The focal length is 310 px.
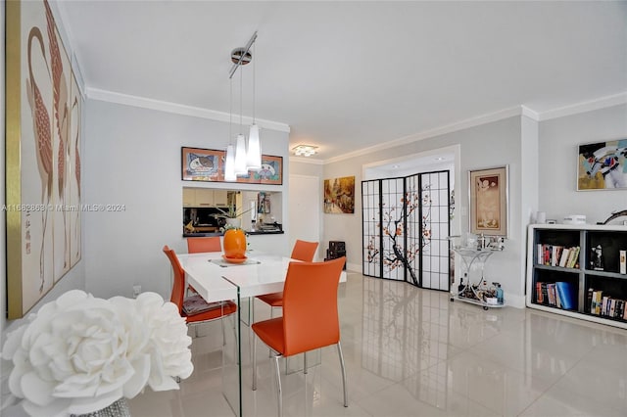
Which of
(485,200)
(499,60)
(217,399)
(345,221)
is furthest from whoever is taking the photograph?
(345,221)

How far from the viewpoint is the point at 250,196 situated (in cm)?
479

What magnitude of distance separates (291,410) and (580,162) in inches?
168

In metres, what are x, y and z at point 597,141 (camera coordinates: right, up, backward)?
(3.36, 0.79, -3.62)

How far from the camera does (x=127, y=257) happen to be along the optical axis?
11.4 feet

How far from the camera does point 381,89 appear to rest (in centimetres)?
327

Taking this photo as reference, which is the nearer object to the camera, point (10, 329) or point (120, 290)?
point (10, 329)

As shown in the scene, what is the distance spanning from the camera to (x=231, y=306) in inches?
95.3

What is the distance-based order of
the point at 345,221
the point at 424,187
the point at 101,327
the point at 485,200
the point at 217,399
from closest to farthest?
the point at 101,327 < the point at 217,399 < the point at 485,200 < the point at 424,187 < the point at 345,221

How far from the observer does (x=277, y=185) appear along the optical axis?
179 inches

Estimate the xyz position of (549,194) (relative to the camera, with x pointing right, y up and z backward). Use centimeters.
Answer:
(308, 19, -401)

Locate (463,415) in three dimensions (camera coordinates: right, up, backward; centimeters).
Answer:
(90, -124, -184)

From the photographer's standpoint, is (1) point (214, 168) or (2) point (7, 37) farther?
(1) point (214, 168)

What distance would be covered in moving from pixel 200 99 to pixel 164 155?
0.81 m

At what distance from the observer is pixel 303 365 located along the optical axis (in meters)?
2.46

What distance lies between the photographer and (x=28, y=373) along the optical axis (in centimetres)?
52

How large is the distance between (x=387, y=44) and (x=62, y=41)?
7.44 feet

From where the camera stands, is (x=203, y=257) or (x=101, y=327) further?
(x=203, y=257)

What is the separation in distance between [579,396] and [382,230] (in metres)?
3.83

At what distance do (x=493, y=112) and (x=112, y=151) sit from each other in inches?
183

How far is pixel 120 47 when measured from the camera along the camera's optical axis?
249 cm

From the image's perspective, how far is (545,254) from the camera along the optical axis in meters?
3.83

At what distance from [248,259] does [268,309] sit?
4.98 feet
